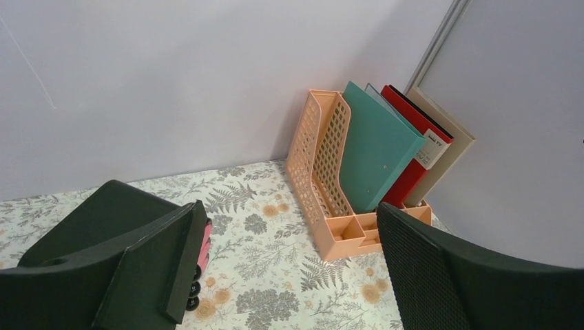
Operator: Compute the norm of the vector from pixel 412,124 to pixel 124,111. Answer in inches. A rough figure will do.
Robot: 25 inches
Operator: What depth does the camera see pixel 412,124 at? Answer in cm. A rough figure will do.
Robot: 72 centimetres
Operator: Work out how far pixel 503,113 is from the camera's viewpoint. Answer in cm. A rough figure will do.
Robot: 79 centimetres
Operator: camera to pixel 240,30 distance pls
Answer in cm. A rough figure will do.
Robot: 59 centimetres
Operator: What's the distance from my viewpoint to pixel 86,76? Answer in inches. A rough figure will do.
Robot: 21 inches
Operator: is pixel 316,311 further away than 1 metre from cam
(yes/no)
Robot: no
